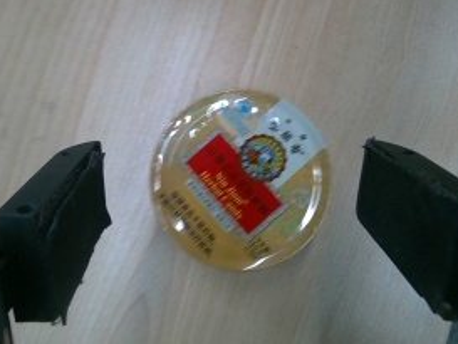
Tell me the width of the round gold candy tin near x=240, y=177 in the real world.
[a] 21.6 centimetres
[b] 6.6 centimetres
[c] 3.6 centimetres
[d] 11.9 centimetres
b
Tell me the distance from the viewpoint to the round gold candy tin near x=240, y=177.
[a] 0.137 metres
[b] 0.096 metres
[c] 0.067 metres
a
